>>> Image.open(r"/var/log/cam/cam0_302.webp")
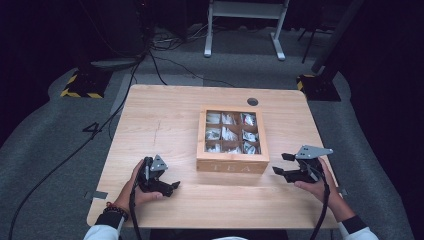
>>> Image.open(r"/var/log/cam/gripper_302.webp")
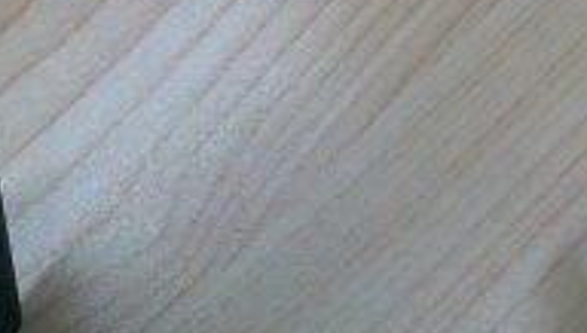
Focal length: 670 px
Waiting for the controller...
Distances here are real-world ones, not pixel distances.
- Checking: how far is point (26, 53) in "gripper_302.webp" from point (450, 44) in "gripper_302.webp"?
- 0.073 m.
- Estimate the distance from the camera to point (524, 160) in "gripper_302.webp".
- 0.108 m.
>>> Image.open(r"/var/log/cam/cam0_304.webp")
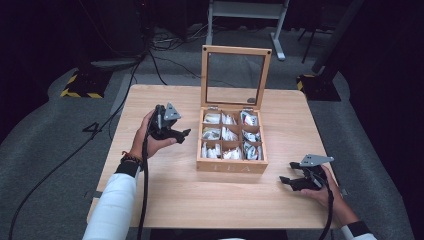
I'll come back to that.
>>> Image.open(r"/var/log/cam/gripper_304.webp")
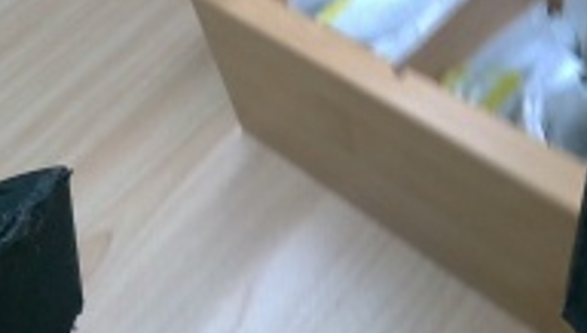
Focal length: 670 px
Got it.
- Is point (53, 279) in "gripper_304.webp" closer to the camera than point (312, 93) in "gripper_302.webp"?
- Yes.
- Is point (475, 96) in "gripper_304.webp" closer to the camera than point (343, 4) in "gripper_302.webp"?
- No.
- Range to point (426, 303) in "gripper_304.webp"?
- 0.220 m.
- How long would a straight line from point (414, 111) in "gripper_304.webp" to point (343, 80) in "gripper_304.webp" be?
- 0.023 m.
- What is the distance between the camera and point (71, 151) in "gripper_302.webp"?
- 0.106 m.
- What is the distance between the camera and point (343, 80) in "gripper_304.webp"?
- 0.186 m.
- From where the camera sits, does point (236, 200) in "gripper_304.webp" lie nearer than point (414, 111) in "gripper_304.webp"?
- No.
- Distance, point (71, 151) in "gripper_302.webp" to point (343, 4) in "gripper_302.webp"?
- 0.054 m.
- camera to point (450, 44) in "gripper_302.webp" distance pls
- 0.118 m.
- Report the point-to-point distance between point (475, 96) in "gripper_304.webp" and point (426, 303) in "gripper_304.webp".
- 0.071 m.
